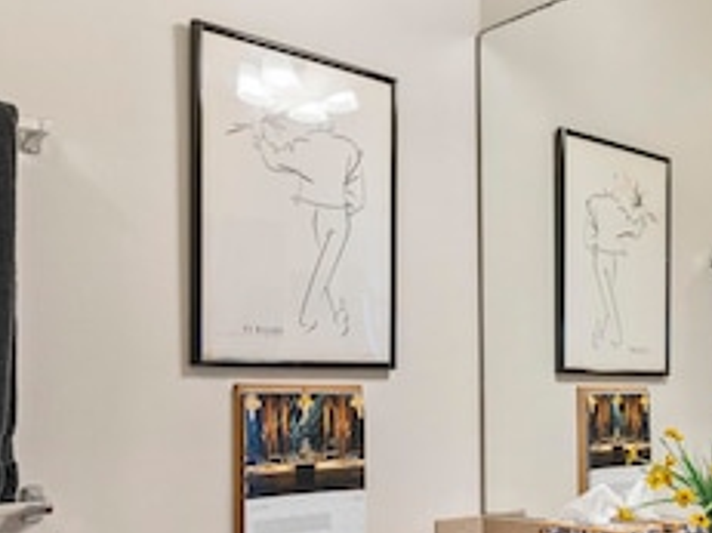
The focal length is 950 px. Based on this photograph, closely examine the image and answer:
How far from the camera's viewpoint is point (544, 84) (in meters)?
2.35

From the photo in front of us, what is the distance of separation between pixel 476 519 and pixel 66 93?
4.28ft

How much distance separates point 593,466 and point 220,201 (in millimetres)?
1030

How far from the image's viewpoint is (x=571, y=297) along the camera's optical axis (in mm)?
2260

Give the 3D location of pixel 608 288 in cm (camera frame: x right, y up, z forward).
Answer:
(61, -5, 223)

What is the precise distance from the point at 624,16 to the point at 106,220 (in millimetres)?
1237

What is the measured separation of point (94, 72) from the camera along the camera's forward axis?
1.83 metres

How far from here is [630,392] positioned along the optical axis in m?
2.13

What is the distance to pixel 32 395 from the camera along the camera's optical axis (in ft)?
5.53

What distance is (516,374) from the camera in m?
2.29

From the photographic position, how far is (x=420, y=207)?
2.28 metres

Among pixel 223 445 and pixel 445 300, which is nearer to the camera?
pixel 223 445

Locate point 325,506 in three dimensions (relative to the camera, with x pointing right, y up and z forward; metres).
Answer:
(-0.06, -0.52, 1.99)

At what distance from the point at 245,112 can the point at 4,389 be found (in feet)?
2.41

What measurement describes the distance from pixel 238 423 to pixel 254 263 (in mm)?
324

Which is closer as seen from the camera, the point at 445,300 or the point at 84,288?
the point at 84,288

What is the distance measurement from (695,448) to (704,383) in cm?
15

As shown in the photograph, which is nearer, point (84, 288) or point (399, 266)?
point (84, 288)

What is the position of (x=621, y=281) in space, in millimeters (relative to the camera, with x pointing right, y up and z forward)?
(634, -40, 2216)

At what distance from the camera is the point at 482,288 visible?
7.74 feet

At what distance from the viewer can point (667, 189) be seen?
215 centimetres
